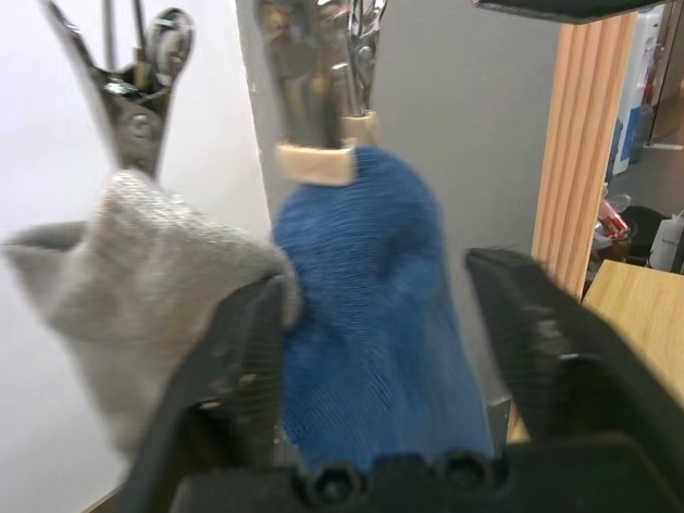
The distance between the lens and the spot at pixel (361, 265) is 0.110 m.
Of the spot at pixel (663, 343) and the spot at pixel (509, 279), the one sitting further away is the spot at pixel (663, 343).
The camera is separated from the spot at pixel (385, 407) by 0.117 m.
